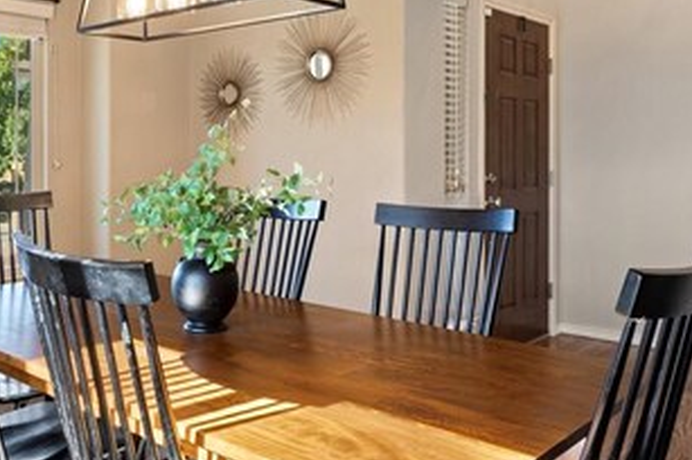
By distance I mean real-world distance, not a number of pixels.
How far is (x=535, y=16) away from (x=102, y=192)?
3040mm

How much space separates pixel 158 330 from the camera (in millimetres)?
2083

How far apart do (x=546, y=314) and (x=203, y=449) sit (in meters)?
4.24

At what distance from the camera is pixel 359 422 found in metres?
1.44

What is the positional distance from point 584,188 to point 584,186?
2cm

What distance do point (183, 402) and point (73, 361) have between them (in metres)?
0.24

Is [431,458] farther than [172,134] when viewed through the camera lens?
No

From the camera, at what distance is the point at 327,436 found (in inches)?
53.9

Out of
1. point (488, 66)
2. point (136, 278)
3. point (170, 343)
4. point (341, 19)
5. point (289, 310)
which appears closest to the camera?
point (136, 278)

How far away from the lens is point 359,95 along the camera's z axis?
381cm

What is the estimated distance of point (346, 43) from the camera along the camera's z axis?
3.83 meters

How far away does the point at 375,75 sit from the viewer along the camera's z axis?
3.75 m

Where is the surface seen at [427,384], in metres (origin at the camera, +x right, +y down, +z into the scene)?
(0.17, 0.33, 1.68)

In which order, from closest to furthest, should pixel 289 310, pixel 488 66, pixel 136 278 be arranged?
1. pixel 136 278
2. pixel 289 310
3. pixel 488 66

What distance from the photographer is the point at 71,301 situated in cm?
132

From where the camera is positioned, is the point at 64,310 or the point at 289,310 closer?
the point at 64,310

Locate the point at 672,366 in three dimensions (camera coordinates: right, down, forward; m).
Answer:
(0.50, 0.21, 1.25)

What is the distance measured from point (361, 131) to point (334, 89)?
28cm

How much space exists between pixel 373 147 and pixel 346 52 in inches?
20.4

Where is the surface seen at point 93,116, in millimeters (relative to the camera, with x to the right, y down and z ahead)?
(-1478, -664, 4209)

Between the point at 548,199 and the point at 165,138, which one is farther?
the point at 548,199

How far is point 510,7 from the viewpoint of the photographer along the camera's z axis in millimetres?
4749

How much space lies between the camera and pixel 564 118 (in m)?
5.30
